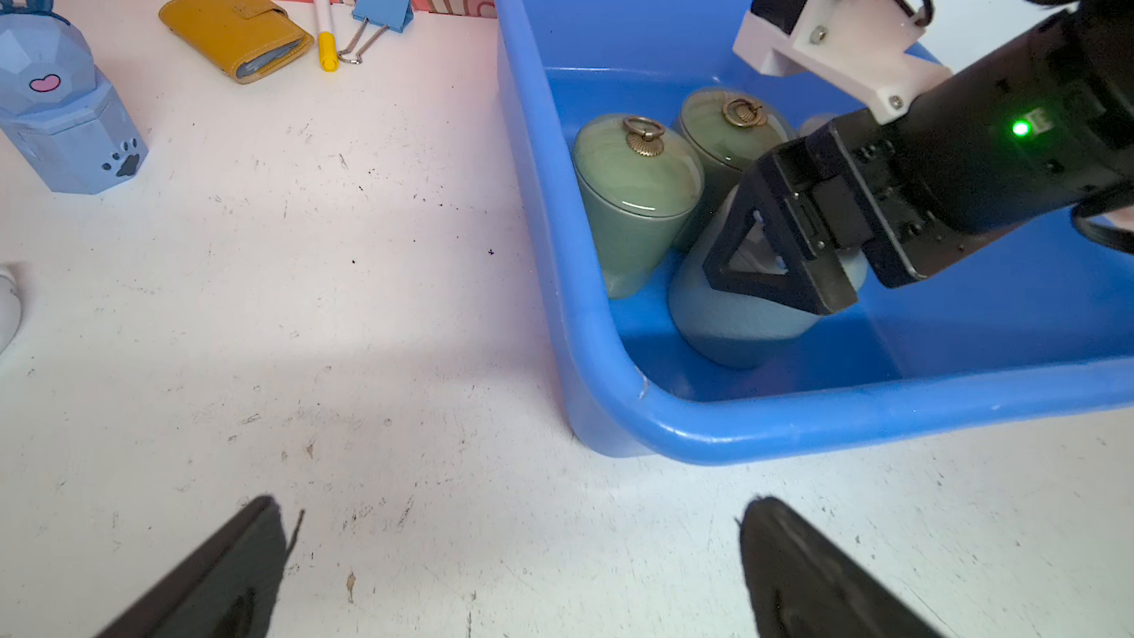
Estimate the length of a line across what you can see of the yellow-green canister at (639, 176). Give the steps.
Real size ≈ 8.3 cm
Edge pixels: (623, 114), (662, 259)
Size in the image = √((662 - 623)² + (259 - 114)²) = 150 px
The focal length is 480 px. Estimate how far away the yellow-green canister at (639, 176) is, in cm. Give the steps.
Depth = focal length × real size / size in the image = 480 × 8.3 / 150 = 26.6 cm
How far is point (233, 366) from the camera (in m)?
0.264
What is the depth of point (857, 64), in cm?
20.9
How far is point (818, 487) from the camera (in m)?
0.277
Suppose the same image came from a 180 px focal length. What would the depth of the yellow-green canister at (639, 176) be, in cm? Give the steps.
Depth = focal length × real size / size in the image = 180 × 8.3 / 150 = 10.0 cm
